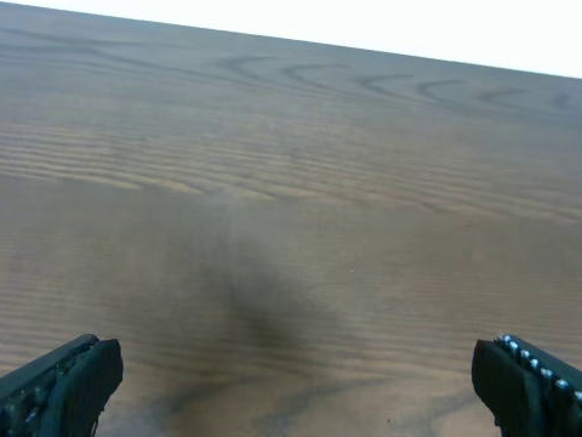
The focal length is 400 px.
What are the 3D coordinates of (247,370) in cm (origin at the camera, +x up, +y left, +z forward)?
(-11.7, 3.3, 30.4)

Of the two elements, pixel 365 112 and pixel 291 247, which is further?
pixel 365 112

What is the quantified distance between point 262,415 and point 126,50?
51.0cm

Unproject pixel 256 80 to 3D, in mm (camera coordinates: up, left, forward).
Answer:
(191, 48, 549)

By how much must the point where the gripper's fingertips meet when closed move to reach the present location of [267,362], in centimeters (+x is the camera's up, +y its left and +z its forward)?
(-7.9, 2.0, 21.5)

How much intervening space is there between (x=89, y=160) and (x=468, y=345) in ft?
1.35

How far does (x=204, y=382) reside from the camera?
0.965 feet

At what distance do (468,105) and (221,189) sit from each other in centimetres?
40.7

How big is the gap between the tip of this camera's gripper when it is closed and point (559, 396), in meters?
0.05

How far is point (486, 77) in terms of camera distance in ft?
2.13

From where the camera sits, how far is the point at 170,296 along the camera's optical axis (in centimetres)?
33.3

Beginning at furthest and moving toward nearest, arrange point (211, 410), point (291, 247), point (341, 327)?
point (291, 247)
point (341, 327)
point (211, 410)

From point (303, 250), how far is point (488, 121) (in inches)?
14.68

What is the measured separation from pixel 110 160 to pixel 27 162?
80 millimetres

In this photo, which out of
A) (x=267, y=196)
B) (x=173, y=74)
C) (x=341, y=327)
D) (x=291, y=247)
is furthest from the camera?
(x=173, y=74)

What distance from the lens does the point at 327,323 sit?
336 mm

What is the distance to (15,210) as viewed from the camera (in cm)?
36.7

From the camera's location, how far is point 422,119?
21.43 inches

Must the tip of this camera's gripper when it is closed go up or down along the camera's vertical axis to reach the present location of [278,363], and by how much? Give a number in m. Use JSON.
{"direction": "down", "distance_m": 0.080}

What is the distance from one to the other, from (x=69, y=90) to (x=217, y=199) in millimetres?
252

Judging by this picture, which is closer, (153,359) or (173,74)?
(153,359)

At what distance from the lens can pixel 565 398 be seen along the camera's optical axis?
0.07 m

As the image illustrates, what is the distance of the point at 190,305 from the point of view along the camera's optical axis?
13.02 inches

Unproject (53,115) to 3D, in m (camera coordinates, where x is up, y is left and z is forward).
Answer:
(0.117, 0.271, 0.454)

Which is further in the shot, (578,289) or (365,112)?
(365,112)

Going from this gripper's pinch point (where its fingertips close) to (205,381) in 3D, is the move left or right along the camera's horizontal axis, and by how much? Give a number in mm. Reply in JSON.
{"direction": "left", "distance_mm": 65}

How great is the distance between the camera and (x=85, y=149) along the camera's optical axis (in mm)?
426
